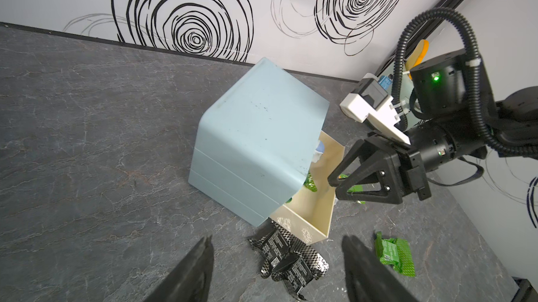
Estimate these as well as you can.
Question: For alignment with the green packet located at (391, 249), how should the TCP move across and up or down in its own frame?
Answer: 22.9 cm to the right, 29.1 cm down.

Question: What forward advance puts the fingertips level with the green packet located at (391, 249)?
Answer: 19.6 cm.

